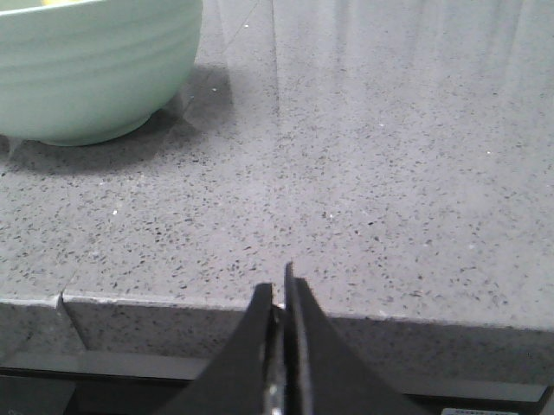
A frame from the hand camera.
Q1. Compare the depth of the surface at (68, 127) and the surface at (164, 281). Which is farther?
A1. The surface at (68, 127) is deeper.

Q2. Report the depth value at the surface at (299, 124).
A2. The camera is 30.3 cm from the surface at (299, 124).

Q3. Order the surface at (157, 50) and the surface at (208, 234) by distance to the camera: which is closest?
A3. The surface at (208, 234), by the look of it.

Q4. Which sits further from the lens, the surface at (97, 299) or the surface at (309, 293)?
A4. Looks like the surface at (97, 299).

Q5. Find the distance between the surface at (309, 293) and the surface at (299, 124).
A5. 21.3 cm or so.

Q6. For the log: distance between the surface at (97, 299) and the surface at (157, 50)?
A6. Roughly 14.4 cm in a straight line.

